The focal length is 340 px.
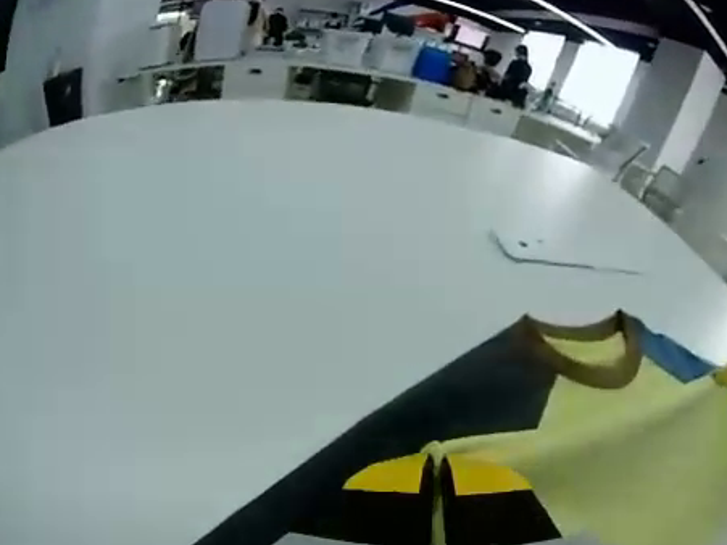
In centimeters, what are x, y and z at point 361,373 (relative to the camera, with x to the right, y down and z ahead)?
(-0.2, 5.5, 18.4)

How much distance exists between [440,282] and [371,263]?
0.056m

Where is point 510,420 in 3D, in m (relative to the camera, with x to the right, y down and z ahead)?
(0.079, 0.081, 0.163)

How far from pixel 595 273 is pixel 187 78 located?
4.031 metres

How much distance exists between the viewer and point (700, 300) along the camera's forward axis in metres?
0.349

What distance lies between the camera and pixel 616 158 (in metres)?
1.760

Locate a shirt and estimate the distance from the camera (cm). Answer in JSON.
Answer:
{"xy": [629, 449], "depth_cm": 13.3}

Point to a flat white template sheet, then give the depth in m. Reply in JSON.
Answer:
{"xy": [564, 255], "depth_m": 0.341}

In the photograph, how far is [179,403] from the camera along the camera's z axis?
5.90 inches

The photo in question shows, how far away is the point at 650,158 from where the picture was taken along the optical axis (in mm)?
2781

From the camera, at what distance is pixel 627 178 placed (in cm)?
254.3

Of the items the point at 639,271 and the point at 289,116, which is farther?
the point at 289,116

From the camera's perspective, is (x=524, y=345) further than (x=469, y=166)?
No

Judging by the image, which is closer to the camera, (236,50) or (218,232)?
(218,232)

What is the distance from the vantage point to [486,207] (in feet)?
1.316

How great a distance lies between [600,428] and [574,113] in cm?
469.3

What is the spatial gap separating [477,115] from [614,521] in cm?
234.5

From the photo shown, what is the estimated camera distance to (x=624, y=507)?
10.5 cm

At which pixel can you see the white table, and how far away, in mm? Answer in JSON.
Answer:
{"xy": [226, 279], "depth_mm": 228}

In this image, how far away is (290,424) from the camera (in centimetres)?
15.2
